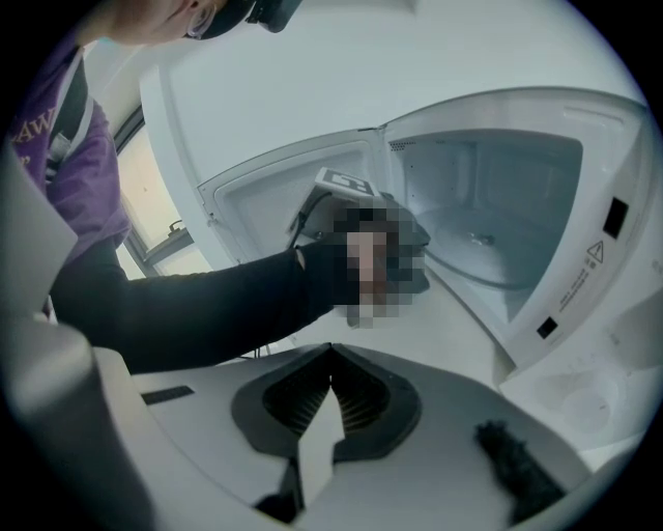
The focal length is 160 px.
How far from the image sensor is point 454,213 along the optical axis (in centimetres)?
31.3

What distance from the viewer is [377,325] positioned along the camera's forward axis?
218 mm

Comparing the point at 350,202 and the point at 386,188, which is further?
the point at 386,188

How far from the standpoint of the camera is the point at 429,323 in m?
0.196

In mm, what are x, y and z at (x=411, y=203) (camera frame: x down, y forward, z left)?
(-140, 315, -175)

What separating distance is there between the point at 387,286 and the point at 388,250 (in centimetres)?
3.1

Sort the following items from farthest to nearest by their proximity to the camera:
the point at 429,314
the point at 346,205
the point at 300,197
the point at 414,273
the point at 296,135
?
1. the point at 296,135
2. the point at 300,197
3. the point at 429,314
4. the point at 346,205
5. the point at 414,273

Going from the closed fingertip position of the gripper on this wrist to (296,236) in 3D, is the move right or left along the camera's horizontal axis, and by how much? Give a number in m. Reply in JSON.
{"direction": "left", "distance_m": 0.030}

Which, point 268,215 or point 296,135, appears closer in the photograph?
point 268,215

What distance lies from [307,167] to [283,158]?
0.043 m

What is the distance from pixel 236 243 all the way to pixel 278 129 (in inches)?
14.79

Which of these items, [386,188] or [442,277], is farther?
[386,188]

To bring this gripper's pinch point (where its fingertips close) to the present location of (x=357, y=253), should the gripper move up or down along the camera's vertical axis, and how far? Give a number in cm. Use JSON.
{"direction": "up", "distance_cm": 6.4}

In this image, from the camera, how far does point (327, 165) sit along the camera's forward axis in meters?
0.249

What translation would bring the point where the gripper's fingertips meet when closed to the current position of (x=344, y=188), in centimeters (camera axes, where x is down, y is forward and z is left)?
(-12.0, 1.9, -1.6)

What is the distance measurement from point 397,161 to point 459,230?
0.612 ft

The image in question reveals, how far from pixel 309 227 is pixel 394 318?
6.92 inches

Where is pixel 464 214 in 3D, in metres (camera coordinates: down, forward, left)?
(-0.127, 0.305, -0.319)

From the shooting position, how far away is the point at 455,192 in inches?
12.28

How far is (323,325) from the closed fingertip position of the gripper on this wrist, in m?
0.140

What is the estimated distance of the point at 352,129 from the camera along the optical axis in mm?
219

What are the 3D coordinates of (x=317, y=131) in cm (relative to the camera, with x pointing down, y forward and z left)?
(-40.6, 38.4, 4.7)

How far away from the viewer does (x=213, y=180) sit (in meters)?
0.210

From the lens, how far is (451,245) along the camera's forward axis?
0.241 metres

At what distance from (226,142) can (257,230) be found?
37.6 cm

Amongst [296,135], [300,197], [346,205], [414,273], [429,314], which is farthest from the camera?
[296,135]

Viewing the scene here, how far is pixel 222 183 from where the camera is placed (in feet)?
0.711
